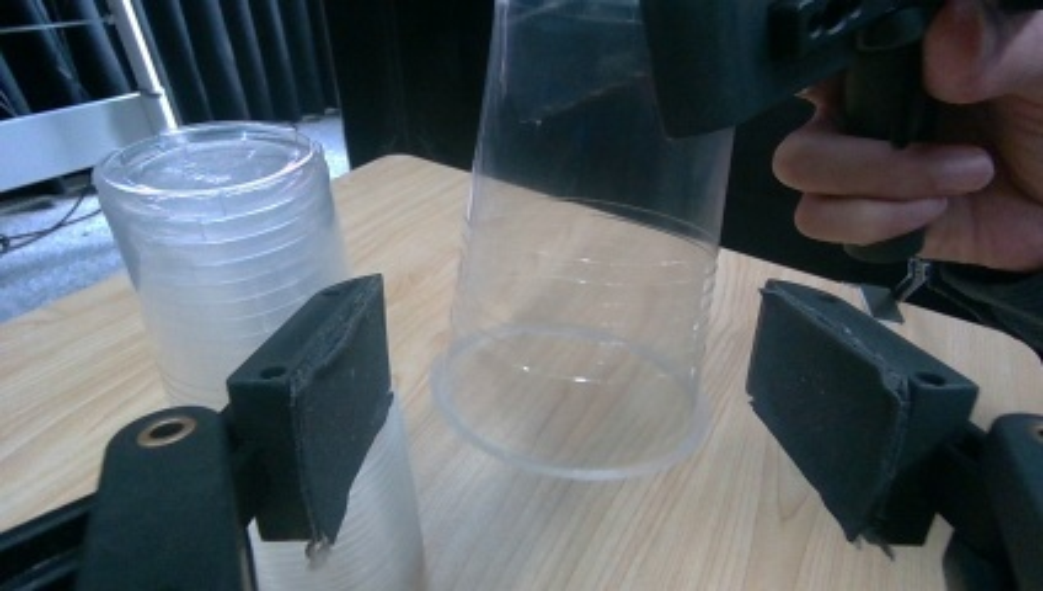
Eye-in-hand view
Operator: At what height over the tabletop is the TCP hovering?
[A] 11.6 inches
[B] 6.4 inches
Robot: [B] 6.4 inches
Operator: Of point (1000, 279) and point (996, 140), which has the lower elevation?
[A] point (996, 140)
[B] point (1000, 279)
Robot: [B] point (1000, 279)
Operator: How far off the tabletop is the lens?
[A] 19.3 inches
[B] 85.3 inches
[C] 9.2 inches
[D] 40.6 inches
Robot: [C] 9.2 inches
